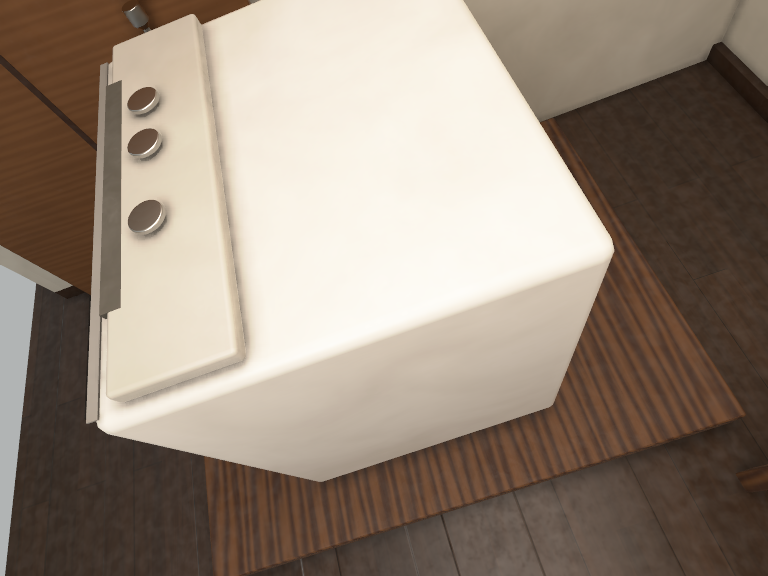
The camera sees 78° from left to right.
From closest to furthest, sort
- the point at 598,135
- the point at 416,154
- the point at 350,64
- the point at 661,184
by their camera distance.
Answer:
the point at 416,154 < the point at 350,64 < the point at 661,184 < the point at 598,135

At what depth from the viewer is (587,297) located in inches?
31.81

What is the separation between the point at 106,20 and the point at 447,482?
1727 mm

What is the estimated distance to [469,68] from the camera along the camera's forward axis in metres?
0.904

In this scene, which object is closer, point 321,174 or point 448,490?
point 321,174

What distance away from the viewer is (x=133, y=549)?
182.7cm

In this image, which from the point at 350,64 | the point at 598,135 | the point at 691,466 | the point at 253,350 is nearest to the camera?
the point at 253,350

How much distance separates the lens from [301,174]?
882 millimetres

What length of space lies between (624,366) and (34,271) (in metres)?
2.547

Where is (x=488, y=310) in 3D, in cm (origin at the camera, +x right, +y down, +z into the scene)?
(16.2, 3.5, 74.2)

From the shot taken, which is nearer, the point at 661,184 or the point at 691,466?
the point at 691,466

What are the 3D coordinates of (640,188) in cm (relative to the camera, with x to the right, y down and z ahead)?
(108.1, -41.9, 201.0)

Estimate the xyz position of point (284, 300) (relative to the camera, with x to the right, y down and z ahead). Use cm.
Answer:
(-16.1, 2.0, 77.0)

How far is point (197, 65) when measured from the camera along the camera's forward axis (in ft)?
3.400

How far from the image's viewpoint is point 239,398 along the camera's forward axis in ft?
2.554

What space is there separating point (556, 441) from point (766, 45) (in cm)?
182.1

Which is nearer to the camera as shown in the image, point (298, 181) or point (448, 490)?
point (298, 181)

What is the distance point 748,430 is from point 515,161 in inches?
55.16

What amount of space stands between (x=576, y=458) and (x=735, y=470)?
0.501 metres

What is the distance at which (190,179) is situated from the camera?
0.884 metres

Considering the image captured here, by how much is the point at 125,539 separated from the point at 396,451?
1.183m

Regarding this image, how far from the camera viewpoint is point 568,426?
1.563 metres

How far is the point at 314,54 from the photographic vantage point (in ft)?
3.364
